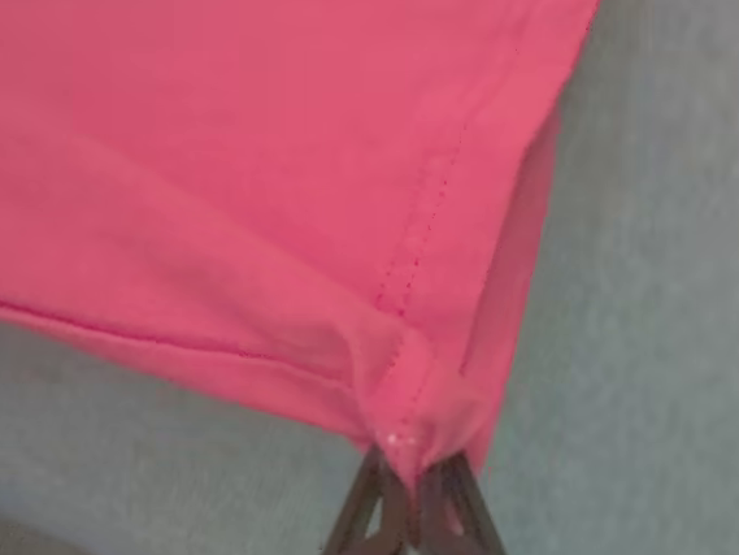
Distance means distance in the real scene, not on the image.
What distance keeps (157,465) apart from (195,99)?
0.104 meters

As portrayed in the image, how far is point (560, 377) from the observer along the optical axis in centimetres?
17.2

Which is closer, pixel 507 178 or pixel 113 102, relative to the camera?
pixel 507 178

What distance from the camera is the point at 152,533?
18.4cm

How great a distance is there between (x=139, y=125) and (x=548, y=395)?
0.136 metres

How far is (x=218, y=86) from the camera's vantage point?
0.628ft

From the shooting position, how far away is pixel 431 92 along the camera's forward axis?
182 millimetres

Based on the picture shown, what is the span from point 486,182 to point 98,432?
0.426ft

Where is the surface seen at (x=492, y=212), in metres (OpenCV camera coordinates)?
(0.031, -0.016, 0.165)

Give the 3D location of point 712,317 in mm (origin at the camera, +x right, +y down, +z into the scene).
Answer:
(95, 11, 172)

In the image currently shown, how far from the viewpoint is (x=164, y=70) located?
0.194 metres

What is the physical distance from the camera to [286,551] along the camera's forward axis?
177 mm

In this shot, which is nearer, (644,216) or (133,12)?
(644,216)

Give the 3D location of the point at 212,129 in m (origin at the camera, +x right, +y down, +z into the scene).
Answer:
(-0.043, -0.039, 0.188)

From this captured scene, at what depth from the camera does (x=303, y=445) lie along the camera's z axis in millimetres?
177

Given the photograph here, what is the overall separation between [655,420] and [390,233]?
3.49 inches

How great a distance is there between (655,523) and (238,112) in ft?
0.532

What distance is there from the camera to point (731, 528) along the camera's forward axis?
0.163 metres

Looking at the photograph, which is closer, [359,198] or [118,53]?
[359,198]

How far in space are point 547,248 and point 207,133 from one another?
98 mm

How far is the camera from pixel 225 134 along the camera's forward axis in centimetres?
18.7
